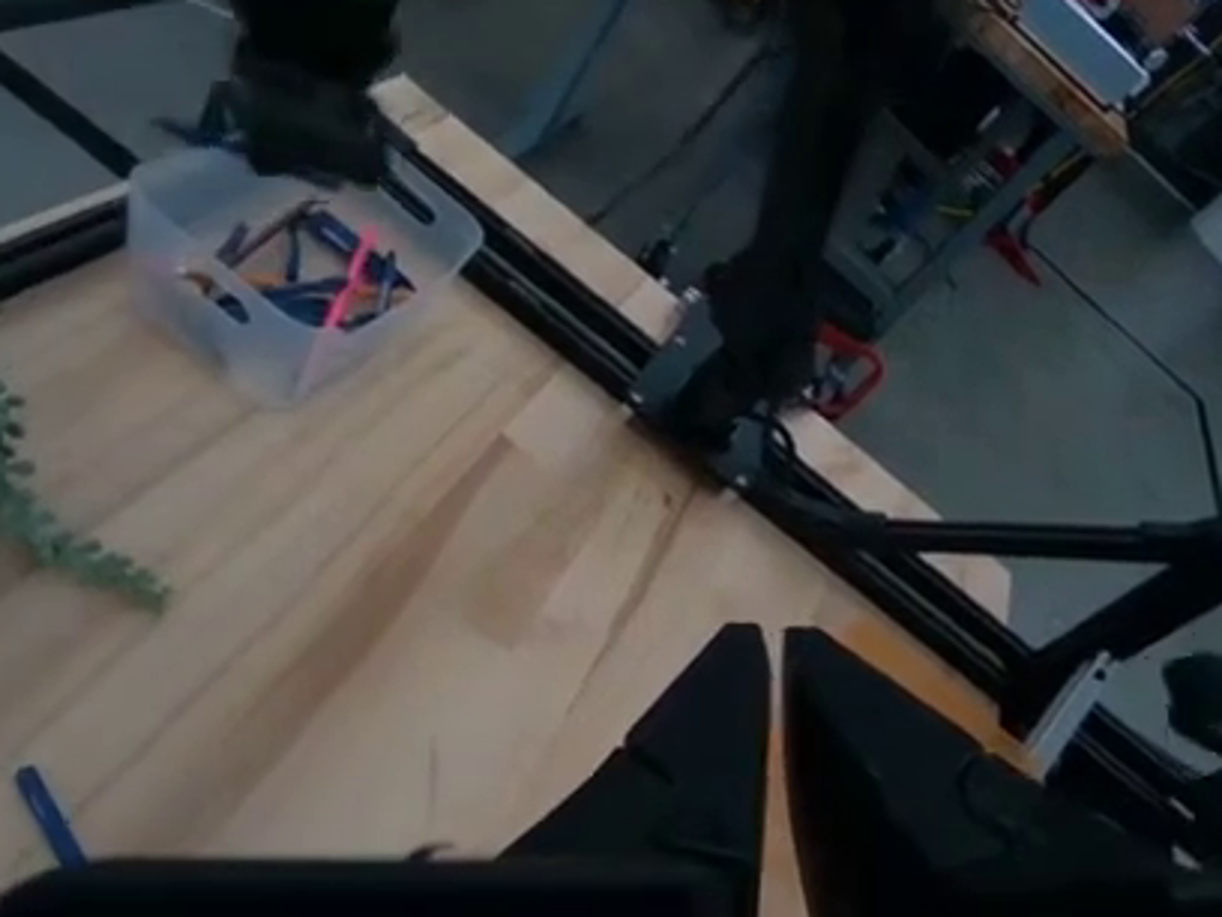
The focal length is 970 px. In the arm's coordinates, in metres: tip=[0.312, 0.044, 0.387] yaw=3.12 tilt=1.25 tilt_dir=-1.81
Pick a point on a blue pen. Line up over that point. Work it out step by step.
Blue pen: pixel (34, 786)
Going straight down, the gripper lands: below the picture
Gap right in the picture ≈ -0.092 m
Gap up in the picture ≈ 0.150 m
Picture right, in the arm's axes = (cos(yaw), sin(yaw)) = (cos(3.12), sin(3.12)) = (-1.000, 0.022)
Picture up, in the arm's axes = (-sin(yaw), cos(yaw)) = (-0.022, -1.000)
Move = gap right × picture right + gap up × picture up = -0.092 × (-1.000, 0.022) + 0.150 × (-0.022, -1.000) = (0.089, -0.152) m
Target = tip + move = (0.312, 0.044) + (0.089, -0.152) = (0.401, -0.108) m
Distance to move = √(0.089² + (-0.152)²) = 0.176 m
Lined up before moving (within 0.02 m)? 0.176 ≥ 0.02, so no
